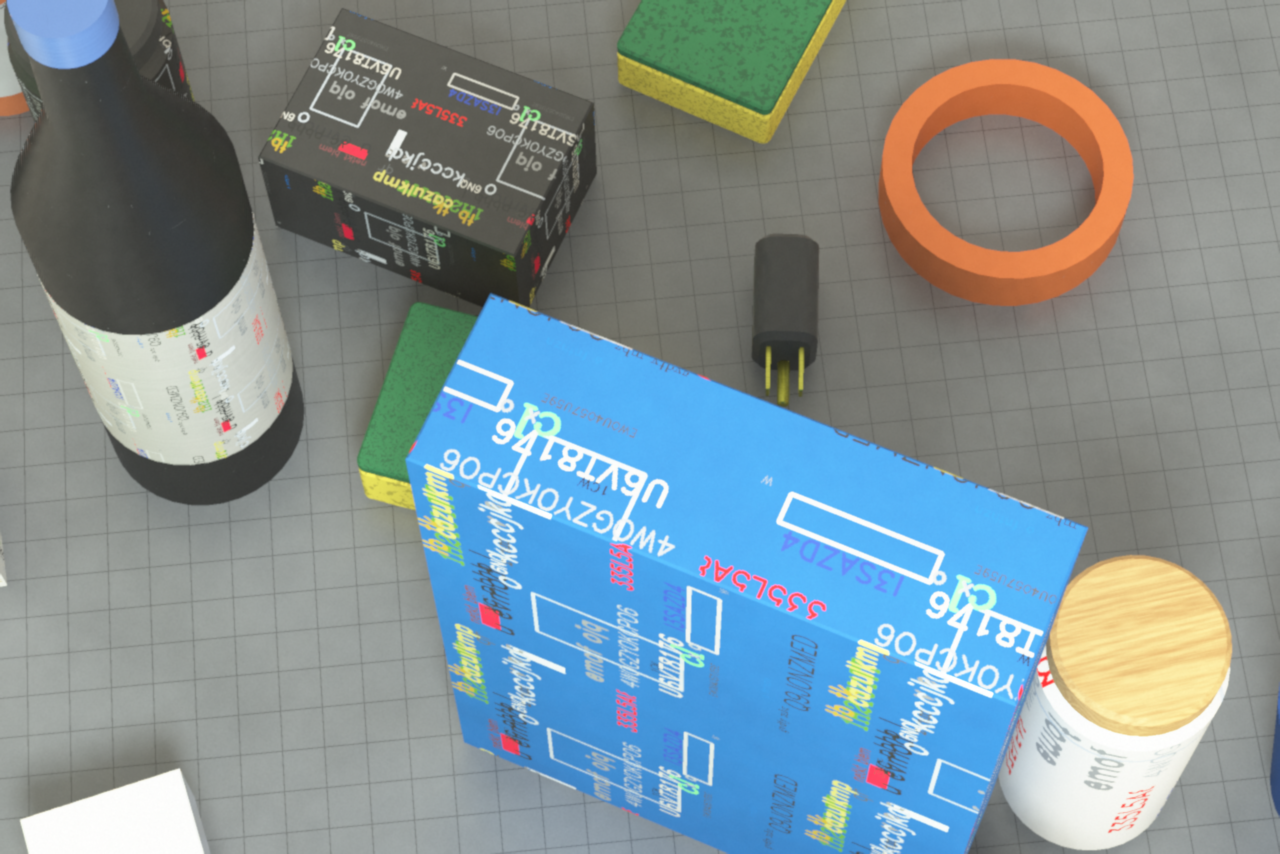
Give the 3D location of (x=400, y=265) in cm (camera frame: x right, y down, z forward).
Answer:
(-9.5, -6.4, 112.8)

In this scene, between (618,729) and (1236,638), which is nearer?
(618,729)

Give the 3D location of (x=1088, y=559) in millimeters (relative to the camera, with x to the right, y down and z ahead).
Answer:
(171, 50, 1085)

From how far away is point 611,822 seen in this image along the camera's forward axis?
3.427 feet

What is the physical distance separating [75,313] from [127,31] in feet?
0.472

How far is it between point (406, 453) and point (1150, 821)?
0.305 m

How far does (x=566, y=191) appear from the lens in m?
1.115

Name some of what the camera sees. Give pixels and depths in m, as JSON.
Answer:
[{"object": "bottle", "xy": [152, 263], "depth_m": 0.923}, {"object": "box", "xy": [430, 162], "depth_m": 1.092}]

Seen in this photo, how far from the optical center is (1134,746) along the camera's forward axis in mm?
924

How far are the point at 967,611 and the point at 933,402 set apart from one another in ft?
1.064

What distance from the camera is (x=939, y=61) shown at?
1.175 meters

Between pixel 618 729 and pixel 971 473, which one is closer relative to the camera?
pixel 618 729

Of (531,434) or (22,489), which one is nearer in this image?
(531,434)

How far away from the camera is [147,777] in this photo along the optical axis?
105.3cm

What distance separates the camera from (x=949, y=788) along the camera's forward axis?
2.852ft

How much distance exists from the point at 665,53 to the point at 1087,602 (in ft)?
1.082

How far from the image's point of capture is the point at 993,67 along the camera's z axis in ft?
3.761

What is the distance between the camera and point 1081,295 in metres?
1.131
